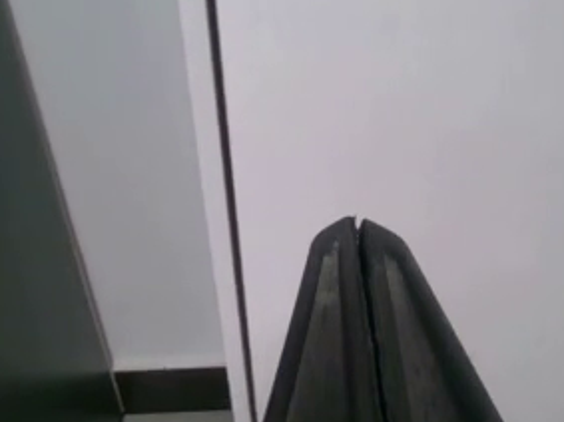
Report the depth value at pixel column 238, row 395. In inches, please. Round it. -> 14
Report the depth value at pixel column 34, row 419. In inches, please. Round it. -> 19
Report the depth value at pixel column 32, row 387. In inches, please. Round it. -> 19
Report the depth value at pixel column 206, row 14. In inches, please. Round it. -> 9
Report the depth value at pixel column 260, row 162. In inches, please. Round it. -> 10
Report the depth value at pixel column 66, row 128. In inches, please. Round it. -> 21
